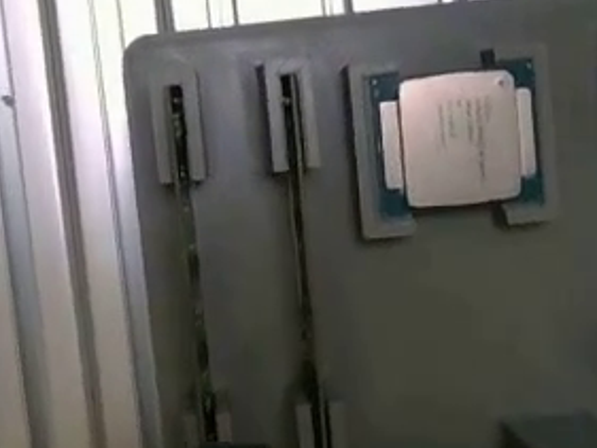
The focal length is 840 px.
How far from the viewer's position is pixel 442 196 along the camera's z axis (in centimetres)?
28.2

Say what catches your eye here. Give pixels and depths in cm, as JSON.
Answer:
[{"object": "grey holder tray", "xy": [442, 374], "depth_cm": 30.1}, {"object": "similar thin strip", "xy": [298, 270], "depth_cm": 28.8}, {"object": "ribbed metal table", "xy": [20, 119], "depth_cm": 28.4}, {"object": "processor", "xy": [462, 141], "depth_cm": 28.1}, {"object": "ram", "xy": [198, 311], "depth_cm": 28.7}]

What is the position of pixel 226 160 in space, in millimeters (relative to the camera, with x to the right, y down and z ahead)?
(-25, -22, 285)

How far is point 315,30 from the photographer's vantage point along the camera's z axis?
28.6 centimetres

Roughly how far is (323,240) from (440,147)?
0.161 ft

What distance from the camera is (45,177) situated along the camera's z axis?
0.940 ft

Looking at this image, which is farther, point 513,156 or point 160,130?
point 513,156

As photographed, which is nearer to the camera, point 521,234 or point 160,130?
point 160,130

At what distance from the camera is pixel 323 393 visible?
0.288 metres

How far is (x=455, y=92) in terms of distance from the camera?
0.918 ft

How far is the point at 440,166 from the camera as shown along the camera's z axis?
0.922 ft

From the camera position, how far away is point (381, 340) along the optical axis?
0.297m

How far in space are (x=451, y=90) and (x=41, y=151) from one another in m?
0.140

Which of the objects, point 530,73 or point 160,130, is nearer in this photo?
point 160,130

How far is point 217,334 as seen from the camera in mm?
289

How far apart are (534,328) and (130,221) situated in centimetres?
14.4

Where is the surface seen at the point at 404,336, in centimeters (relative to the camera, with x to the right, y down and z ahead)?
(3.5, 3.9, 29.8)
